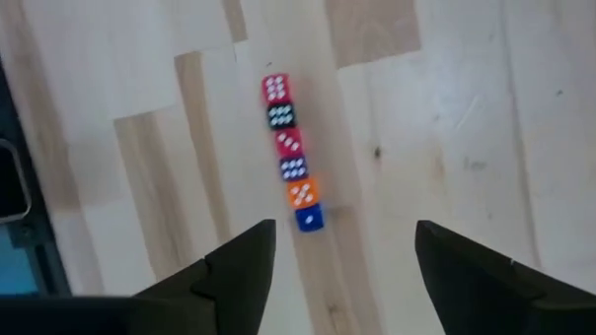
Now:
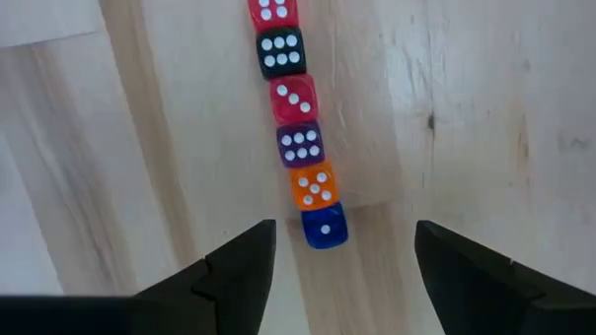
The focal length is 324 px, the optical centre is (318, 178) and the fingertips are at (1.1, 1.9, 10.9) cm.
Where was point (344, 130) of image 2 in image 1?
[322, 158]
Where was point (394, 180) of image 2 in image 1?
[355, 190]
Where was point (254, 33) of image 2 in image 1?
[266, 104]
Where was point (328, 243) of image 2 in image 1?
[312, 228]
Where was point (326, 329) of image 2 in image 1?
[313, 290]
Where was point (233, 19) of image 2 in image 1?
[254, 96]
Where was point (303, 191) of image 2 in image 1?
[295, 196]
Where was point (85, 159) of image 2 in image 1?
[168, 182]
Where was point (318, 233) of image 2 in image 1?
[305, 221]
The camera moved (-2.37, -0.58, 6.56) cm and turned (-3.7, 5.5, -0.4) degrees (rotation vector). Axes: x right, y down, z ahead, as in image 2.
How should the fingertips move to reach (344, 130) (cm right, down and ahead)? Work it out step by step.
In image 1: (322, 158)
Lens distortion: small
With the camera's turn undone = (322, 158) rotated by (3.7, -5.5, 0.4) degrees = (291, 137)
Shift in x = 291 - 344 = -53 px
Pixels from centre = 291 - 318 = -27 px
Depth = (focal length × move right - pixels from centre × move ahead) / shift = (324 × (-2.37) - (-27) × 6.56) / (-53) = (-767.88 - (-177.12)) / (-53) = -590.76 / (-53) = 11.1 cm
Right of the camera = (x - centre x) × depth / focal length = (344 - 318) × 11.1 / 324 = 0.9 cm
Down from the camera = (y - centre y) × depth / focal length = (130 - 178) × 11.1 / 324 = -1.6 cm
Offset = (right, down, depth) - fingertips = (0.9, -1.6, 11.1) - (1.1, 1.9, 10.9) = (-0.2, -3.5, 0.2) cm
Is that point where the fingertips would close? no
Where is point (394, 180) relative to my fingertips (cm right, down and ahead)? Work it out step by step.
In image 1: (355, 190)
Lens distortion: small
With the camera's turn undone = (355, 190) rotated by (3.7, -5.5, 0.4) degrees = (324, 169)
Shift in x = 324 - 394 = -70 px
Pixels from centre = 324 - 318 = 6 px
Depth = (focal length × move right - pixels from centre × move ahead) / shift = (324 × (-2.37) - 6 × 6.56) / (-70) = (-767.88 - 39.36) / (-70) = -807.24 / (-70) = 11.5 cm
Right of the camera = (x - centre x) × depth / focal length = (394 - 318) × 11.5 / 324 = 2.7 cm
Down from the camera = (y - centre y) × depth / focal length = (180 - 178) × 11.5 / 324 = 0.1 cm
Offset = (right, down, depth) - fingertips = (2.7, 0.1, 11.5) - (1.1, 1.9, 10.9) = (1.6, -1.8, 0.6) cm
Is that point where the fingertips would close? maybe
